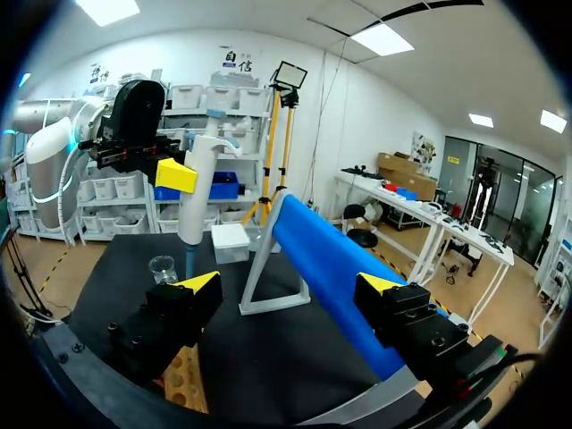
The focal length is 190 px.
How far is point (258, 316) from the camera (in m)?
0.355
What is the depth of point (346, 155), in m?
2.766
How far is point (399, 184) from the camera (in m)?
2.734
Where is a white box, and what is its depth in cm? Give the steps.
Pixel: (230, 239)
Edges: (213, 245), (250, 240)
Size in pixels = sqrt((250 - 213)**2 + (245 - 240)**2) = 37 px
True size ~ 10.7 cm
Distance from the camera = focal length * true size / size in pixels = 190 * 10.7 / 37 = 54.9 cm
